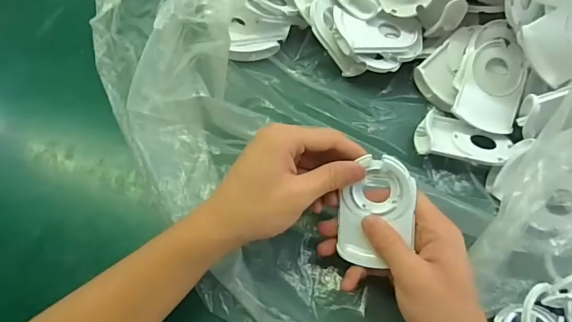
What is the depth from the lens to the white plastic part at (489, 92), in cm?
38.6
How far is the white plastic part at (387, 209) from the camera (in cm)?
31.9
